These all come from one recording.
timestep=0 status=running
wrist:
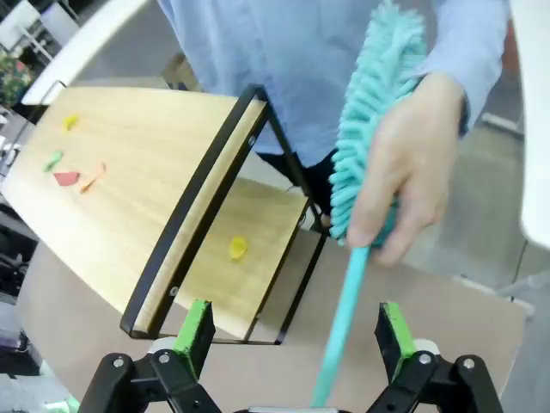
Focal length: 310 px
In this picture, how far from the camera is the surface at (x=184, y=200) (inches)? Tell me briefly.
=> Looks like 7.9 inches.
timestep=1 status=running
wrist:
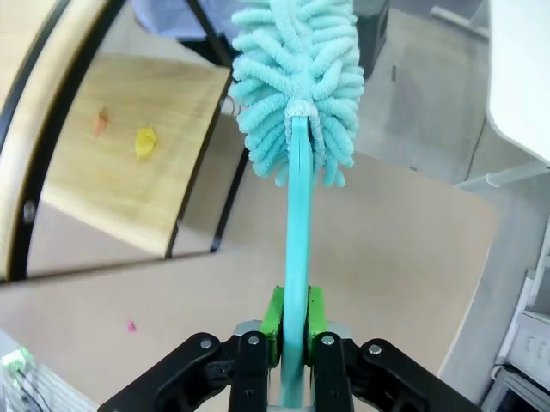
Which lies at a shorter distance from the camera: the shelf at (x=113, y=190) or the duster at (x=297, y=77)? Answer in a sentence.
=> The duster is in front.
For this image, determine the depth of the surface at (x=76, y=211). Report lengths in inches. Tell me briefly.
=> Estimated at 11.6 inches.
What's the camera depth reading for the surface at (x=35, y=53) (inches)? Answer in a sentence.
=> It's 3.5 inches away.
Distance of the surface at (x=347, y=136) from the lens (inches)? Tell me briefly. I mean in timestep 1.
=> Roughly 5.4 inches from the viewpoint.
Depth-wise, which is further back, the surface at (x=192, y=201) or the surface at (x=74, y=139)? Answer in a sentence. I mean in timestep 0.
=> The surface at (x=74, y=139) lies farther out.
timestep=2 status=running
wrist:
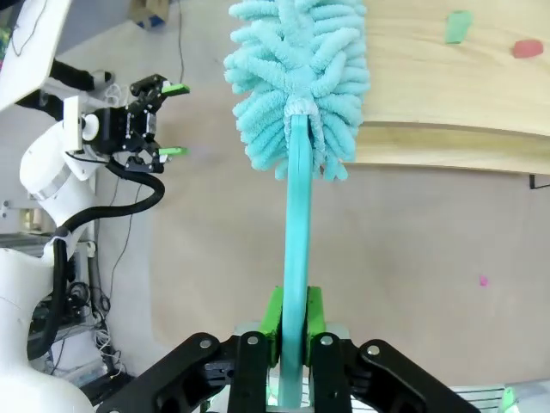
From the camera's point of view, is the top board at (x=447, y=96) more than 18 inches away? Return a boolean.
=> false
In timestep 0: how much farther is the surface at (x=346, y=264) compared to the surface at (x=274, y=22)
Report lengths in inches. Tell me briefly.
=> 6.4 inches behind.
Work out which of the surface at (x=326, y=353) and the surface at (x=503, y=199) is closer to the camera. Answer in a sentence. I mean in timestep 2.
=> Pretty sure it's the surface at (x=326, y=353).
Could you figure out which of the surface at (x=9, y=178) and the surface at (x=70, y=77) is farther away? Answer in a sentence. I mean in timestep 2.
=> My answer is the surface at (x=9, y=178).
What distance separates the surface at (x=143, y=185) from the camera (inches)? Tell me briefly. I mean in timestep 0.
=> Roughly 9.6 inches from the viewpoint.
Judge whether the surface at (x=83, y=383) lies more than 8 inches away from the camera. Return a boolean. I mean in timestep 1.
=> true
